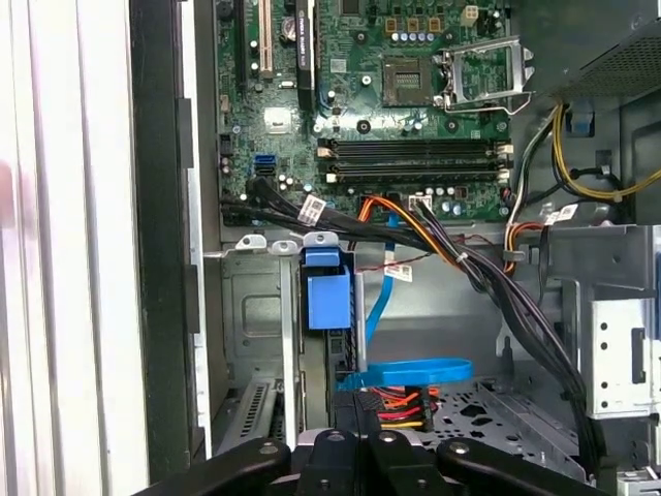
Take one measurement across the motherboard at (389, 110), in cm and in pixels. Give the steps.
Physical size: about 24.0 cm
Edges: (218, 110), (504, 110)
Apparent size = 504 - 218 = 286 px
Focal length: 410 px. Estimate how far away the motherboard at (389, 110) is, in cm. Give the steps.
Depth = focal length * physical size / apparent size = 410 * 24.0 / 286 = 34.4 cm
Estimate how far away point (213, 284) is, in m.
0.32
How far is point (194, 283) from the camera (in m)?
0.19
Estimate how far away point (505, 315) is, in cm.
25.9
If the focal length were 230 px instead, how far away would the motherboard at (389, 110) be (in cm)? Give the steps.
Depth = focal length * physical size / apparent size = 230 * 24.0 / 286 = 19.3 cm
